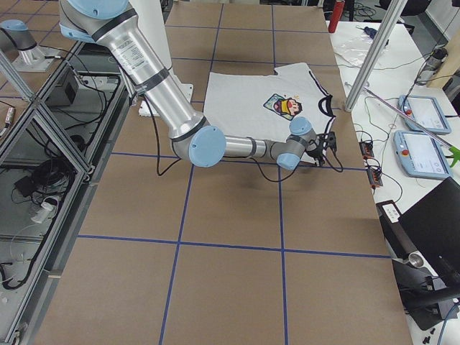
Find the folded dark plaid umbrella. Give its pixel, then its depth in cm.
(367, 30), 208.7 cm
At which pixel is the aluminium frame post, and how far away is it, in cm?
(393, 12), 101.8 cm
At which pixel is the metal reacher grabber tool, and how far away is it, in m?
(411, 119), 1.489 m
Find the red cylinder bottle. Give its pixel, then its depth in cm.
(338, 11), 198.7 cm
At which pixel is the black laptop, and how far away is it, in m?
(426, 235), 0.909 m
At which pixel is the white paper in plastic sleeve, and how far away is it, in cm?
(355, 47), 197.6 cm
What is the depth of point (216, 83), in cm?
157.2
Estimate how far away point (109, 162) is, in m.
1.24
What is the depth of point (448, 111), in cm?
160.4
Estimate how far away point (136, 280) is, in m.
0.94
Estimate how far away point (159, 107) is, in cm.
67.7
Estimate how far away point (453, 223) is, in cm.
80.0
